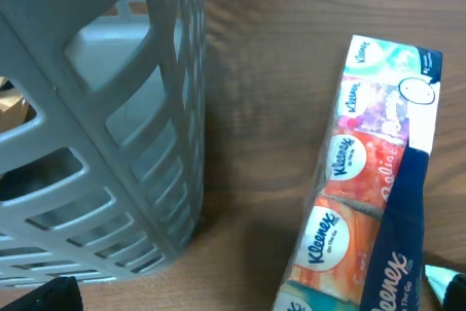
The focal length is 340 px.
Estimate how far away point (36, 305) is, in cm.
7.5
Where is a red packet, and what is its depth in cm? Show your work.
Location: (336, 241)
Opposite edges: (322, 291), (351, 210)
Apparent span = √((351 - 322)² + (291 - 210)²) = 86 px
True span ≈ 4.8 cm
Depth = focal length · true span / apparent span = 340 · 4.8 / 86 = 19.0 cm
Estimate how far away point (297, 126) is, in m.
0.296
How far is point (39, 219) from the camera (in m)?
0.097
